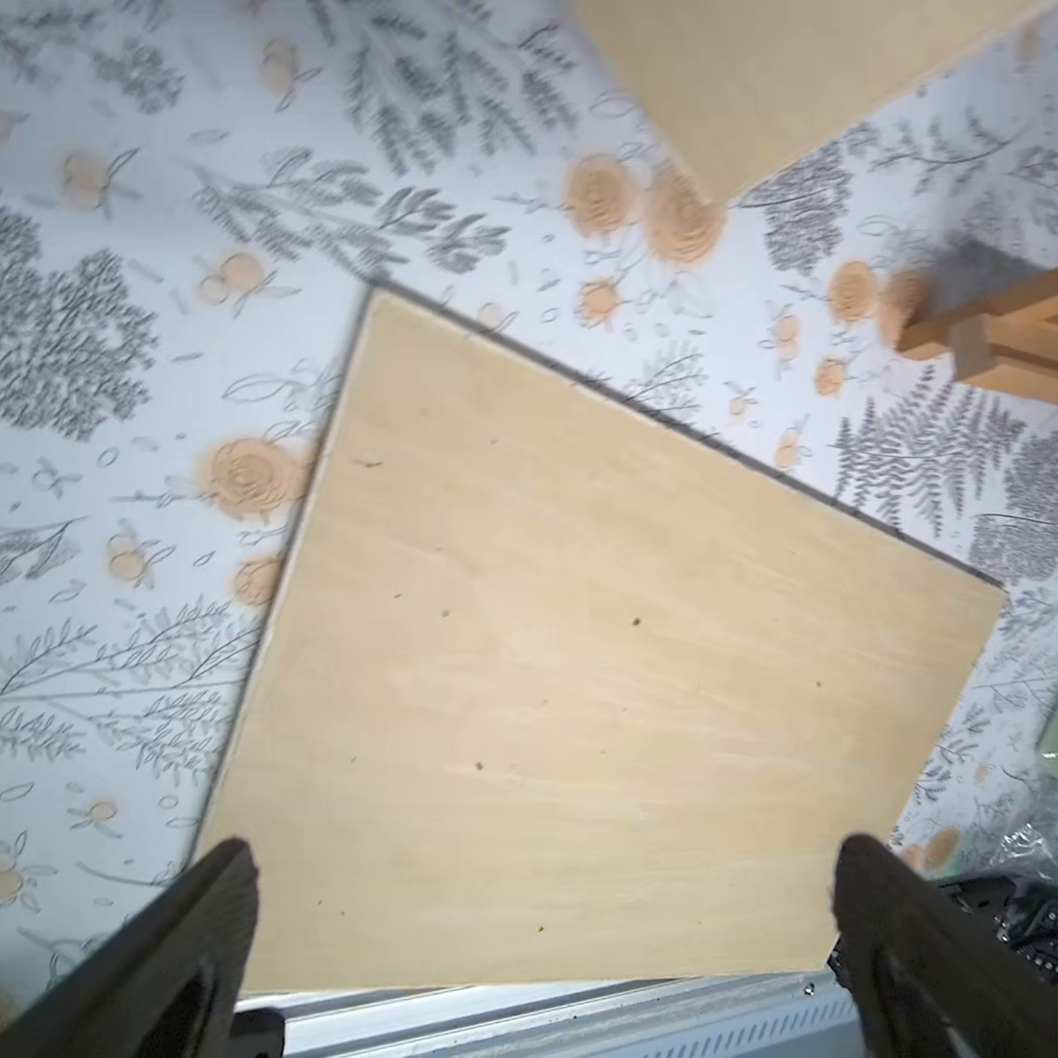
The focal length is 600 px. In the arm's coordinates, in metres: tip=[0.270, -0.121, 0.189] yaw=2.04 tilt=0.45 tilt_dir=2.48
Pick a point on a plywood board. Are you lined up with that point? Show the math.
Plywood board: pixel (610, 674)
Where the gripper would land: (377, 546)
Gap right in the image ≈ 0.110 m
Gap up in the image ≈ -0.077 m
Image right, in the arm's axes = (cos(yaw), sin(yaw)) = (cos(2.04), sin(2.04)) = (-0.452, 0.892)
Image up, in the arm's axes = (-sin(yaw), cos(yaw)) = (-0.892, -0.452)
Move = gap right × image right + gap up × image up = 0.110 × (-0.452, 0.892) + (-0.077) × (-0.892, -0.452) = (0.019, 0.133) m
Goal = tip + move = (0.270, -0.121) + (0.019, 0.133) = (0.289, 0.012) m
Distance to move = √(0.019² + 0.133²) = 0.134 m
Lined up (within 0.02 m)? 0.134 ≥ 0.02, so no
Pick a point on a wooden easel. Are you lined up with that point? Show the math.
Wooden easel: pixel (1027, 354)
Where the gripper would land: (377, 546)
Gap right in the image ≈ 0.298 m
Gap up in the image ≈ 0.069 m
Image right, in the arm's axes = (cos(yaw), sin(yaw)) = (cos(2.04), sin(2.04)) = (-0.452, 0.892)
Image up, in the arm's axes = (-sin(yaw), cos(yaw)) = (-0.892, -0.452)
Move = gap right × image right + gap up × image up = 0.298 × (-0.452, 0.892) + 0.069 × (-0.892, -0.452) = (-0.196, 0.235) m
Goal = tip + move = (0.270, -0.121) + (-0.196, 0.235) = (0.074, 0.114) m
Distance to move = √((-0.196)² + 0.235²) = 0.306 m
Lined up (within 0.02 m)? 0.306 ≥ 0.02, so no
